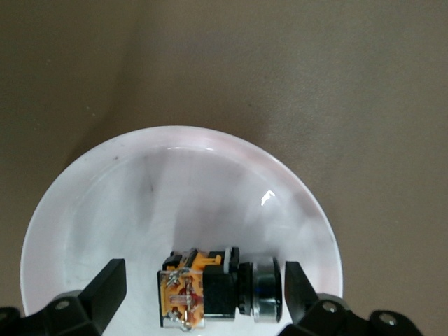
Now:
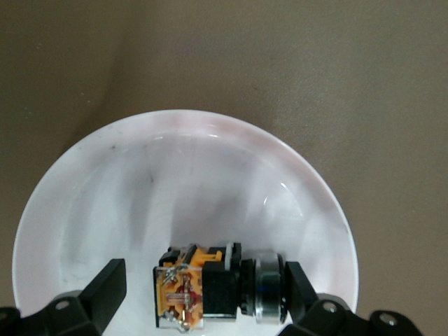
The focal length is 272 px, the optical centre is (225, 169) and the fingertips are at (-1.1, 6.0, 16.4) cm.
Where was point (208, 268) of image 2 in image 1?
[209, 271]
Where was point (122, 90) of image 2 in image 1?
[125, 105]
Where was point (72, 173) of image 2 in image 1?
[77, 182]
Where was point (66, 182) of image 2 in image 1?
[72, 190]
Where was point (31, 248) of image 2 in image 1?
[38, 251]
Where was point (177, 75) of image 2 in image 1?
[177, 91]
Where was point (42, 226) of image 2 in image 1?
[48, 231]
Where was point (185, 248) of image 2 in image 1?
[186, 253]
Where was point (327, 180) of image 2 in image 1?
[315, 192]
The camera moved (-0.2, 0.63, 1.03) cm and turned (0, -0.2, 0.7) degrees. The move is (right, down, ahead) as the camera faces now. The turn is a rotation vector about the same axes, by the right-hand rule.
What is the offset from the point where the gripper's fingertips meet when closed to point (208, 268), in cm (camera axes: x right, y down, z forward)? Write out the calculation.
In image 1: (209, 271)
Lens distortion: small
With the camera's turn undone = (209, 271) rotated by (0, 0.2, -0.7) degrees = (211, 271)
Shift in x = 211 - 208 = 3 px, too small to triangulate
Estimated depth ≈ 12.6 cm
Right of the camera = (x - centre x) * depth / focal length = (208 - 225) * 12.6 / 272 = -0.8 cm
Down from the camera = (y - centre y) * depth / focal length = (268 - 169) * 12.6 / 272 = 4.6 cm
Offset = (right, down, depth) - fingertips = (-0.8, 4.6, 12.6) - (-1.1, 6.0, 16.4) = (0.3, -1.4, -3.8) cm
Would closing now pinch that exact spot? maybe
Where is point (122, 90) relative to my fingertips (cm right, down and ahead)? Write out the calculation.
In image 1: (125, 105)
Lens distortion: small
With the camera's turn undone = (125, 105) rotated by (0, 0.2, -0.7) degrees = (125, 106)
Shift in y = 106 - 90 = 16 px
Pixels from centre = 106 - 169 = -63 px
Depth = (focal length * move down - pixels from centre * move ahead) / shift = (272 * 0.63 - (-63) * 1.03) / 16 = (171.36 - (-64.89)) / 16 = 236.25 / 16 = 14.8 cm
Right of the camera = (x - centre x) * depth / focal length = (122 - 225) * 14.8 / 272 = -5.6 cm
Down from the camera = (y - centre y) * depth / focal length = (90 - 169) * 14.8 / 272 = -4.3 cm
Offset = (right, down, depth) - fingertips = (-5.6, -4.3, 14.8) - (-1.1, 6.0, 16.4) = (-4.5, -10.3, -1.6) cm
Would closing now pinch that exact spot? no
